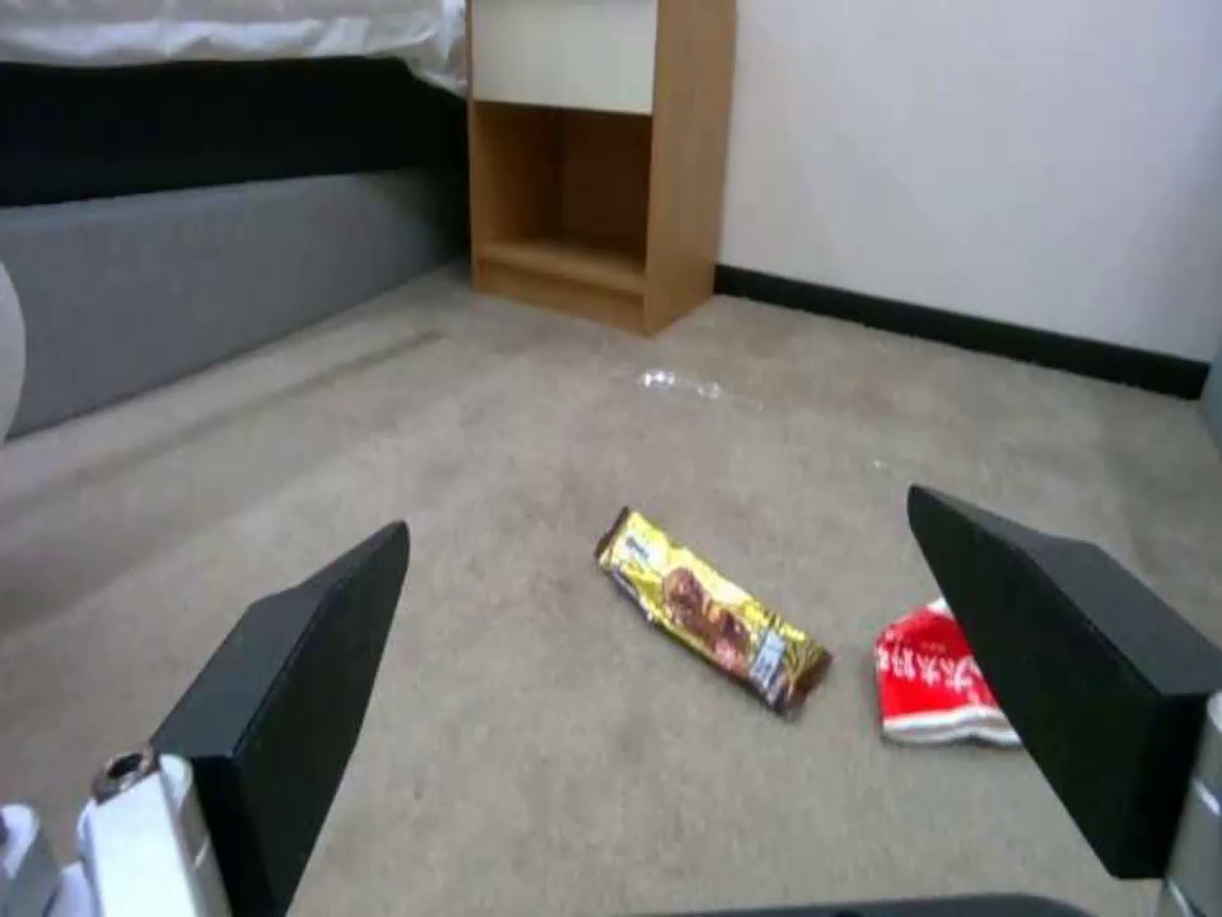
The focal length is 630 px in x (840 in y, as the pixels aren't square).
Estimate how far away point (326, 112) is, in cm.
98.6
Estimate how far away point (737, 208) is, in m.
1.281
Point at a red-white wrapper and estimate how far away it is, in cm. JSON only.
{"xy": [936, 676], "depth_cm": 45.7}
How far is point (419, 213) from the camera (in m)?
1.275
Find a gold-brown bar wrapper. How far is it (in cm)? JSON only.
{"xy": [710, 609], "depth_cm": 51.2}
